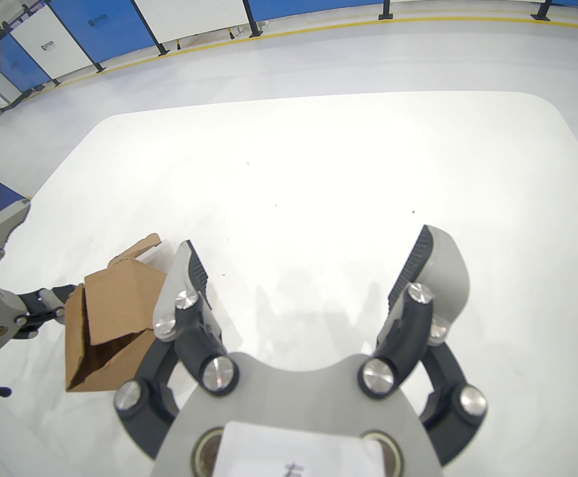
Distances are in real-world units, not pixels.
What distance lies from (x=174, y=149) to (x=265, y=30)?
326.8 cm

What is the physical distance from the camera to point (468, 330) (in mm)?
189

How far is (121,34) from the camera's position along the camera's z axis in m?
2.959

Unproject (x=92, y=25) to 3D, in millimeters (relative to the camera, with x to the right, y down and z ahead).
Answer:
(-3116, -3105, 2828)

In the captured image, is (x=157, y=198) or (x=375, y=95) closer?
(x=157, y=198)

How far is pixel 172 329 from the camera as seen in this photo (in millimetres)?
74

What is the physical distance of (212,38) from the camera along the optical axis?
9.568 feet

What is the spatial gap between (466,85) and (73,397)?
2.184 metres

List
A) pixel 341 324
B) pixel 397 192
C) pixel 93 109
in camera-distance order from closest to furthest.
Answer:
pixel 341 324 < pixel 397 192 < pixel 93 109

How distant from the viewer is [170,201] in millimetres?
339

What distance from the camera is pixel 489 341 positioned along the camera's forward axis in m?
0.181

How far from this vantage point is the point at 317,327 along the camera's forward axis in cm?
21.2

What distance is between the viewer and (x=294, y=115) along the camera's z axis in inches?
15.57

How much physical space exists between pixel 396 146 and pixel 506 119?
168 millimetres

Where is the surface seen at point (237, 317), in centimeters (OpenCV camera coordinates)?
(-6.2, 9.4, 22.9)

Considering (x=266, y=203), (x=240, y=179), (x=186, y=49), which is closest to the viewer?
(x=266, y=203)

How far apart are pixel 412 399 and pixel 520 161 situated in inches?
12.19

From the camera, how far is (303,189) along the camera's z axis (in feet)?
0.995

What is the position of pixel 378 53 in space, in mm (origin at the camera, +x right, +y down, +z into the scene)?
(715, -1539, 1830)

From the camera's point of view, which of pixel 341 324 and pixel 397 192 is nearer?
pixel 341 324

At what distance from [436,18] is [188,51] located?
10.005 feet

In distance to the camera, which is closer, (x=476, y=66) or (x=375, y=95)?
(x=375, y=95)

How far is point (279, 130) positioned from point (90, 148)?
488 millimetres
